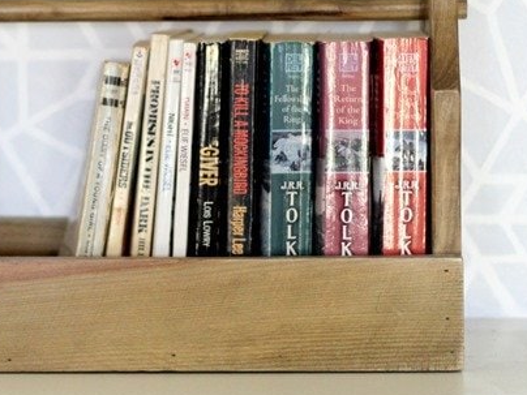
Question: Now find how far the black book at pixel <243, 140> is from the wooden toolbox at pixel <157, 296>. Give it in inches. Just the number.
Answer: 3.9

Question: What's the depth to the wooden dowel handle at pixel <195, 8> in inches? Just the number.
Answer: 41.7

